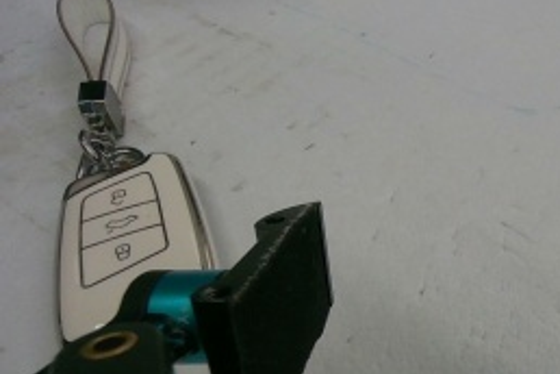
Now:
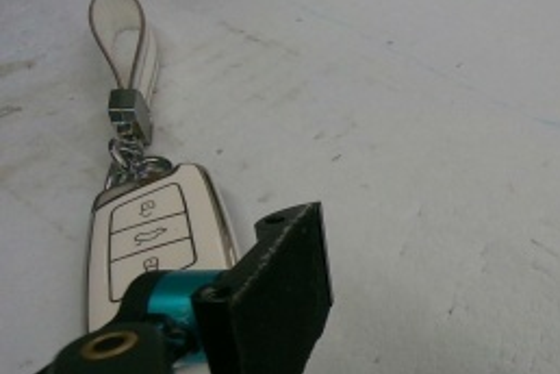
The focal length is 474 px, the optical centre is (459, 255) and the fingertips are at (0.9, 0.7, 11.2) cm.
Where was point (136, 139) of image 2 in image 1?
[107, 131]
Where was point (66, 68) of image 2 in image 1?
[35, 62]
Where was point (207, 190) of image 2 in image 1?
[179, 179]
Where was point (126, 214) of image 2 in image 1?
[98, 202]
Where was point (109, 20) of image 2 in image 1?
[78, 14]
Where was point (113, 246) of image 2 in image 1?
[85, 234]
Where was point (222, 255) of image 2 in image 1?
[194, 241]
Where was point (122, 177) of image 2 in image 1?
[94, 168]
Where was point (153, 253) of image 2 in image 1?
[124, 240]
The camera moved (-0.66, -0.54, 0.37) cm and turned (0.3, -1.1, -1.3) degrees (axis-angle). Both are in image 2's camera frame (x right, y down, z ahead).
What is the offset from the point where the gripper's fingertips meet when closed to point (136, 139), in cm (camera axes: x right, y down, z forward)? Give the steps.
Same point in image 1: (107, 131)
Lens distortion: small
Without the rotation = (107, 131) rotated by (-0.3, 1.1, 1.3) degrees = (124, 128)
Parallax in x = 124 − 136 = -12 px
Pixels from centre = 124 − 459 = -335 px
Depth = (focal length × move right − pixels from centre × move ahead) ÷ parallax = (474 × (-0.66) − (-335) × 0.37) ÷ (-12) = (-312.84 − (-123.95)) ÷ (-12) = -188.89 ÷ (-12) = 15.7 cm
Right of the camera = (x − centre x) × depth ÷ focal length = (136 − 459) × 15.7 ÷ 474 = -10.7 cm
Down from the camera = (y − centre y) × depth ÷ focal length = (139 − 255) × 15.7 ÷ 474 = -3.8 cm
From the fingertips = (right, down, depth) − fingertips = (-10.7, -3.8, 15.7) − (0.9, 0.7, 11.2) = (-11.6, -4.5, 4.5) cm
If I closed now, would that point be between the fingertips? no
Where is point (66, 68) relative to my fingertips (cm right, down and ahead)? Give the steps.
Same point in image 1: (35, 62)
Lens distortion: small, but the point shifts too little to triangulate reliably
Depth by eye ≈ 20.0 cm
Right of the camera ≈ -16.8 cm
Down from the camera ≈ -8.0 cm
From the fingertips = (right, down, depth) − fingertips = (-16.8, -8.0, 20.0) − (0.9, 0.7, 11.2) = (-17.7, -8.7, 8.8) cm
If I closed now, would that point be between the fingertips? no
